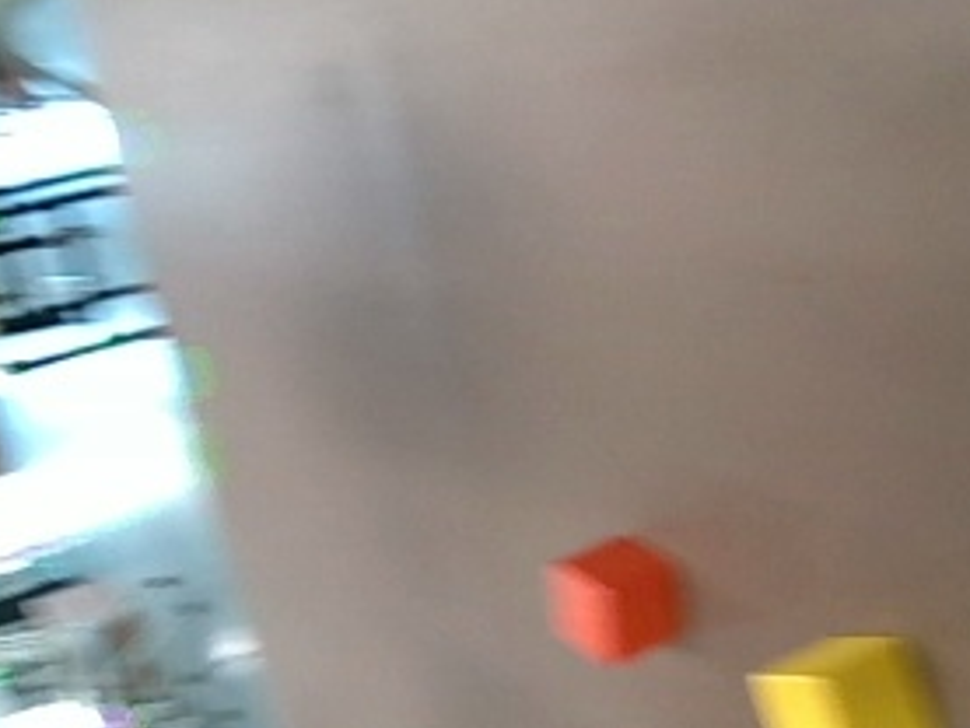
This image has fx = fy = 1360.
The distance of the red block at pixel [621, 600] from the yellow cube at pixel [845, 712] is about 18.4 cm.
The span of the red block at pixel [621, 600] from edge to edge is 7.5 cm.
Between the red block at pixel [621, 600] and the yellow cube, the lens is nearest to the yellow cube.
